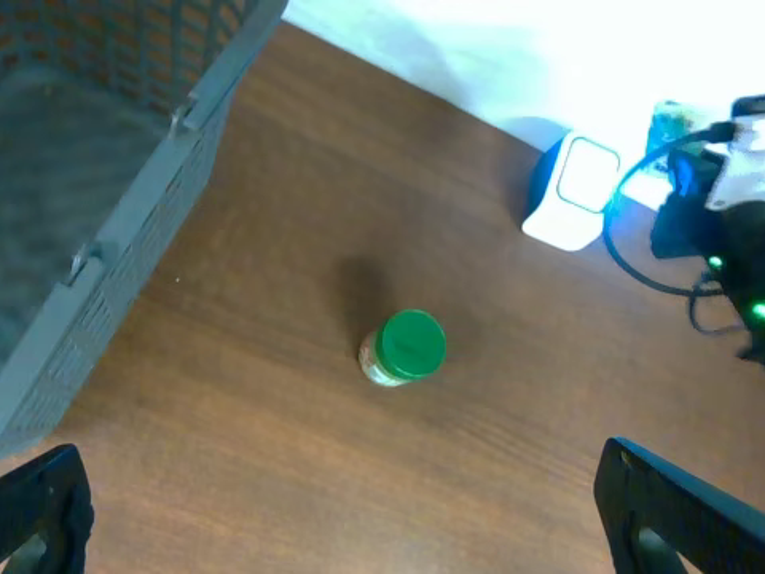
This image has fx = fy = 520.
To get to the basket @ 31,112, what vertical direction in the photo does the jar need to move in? Up
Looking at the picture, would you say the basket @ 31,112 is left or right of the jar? Left
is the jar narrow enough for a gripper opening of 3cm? No
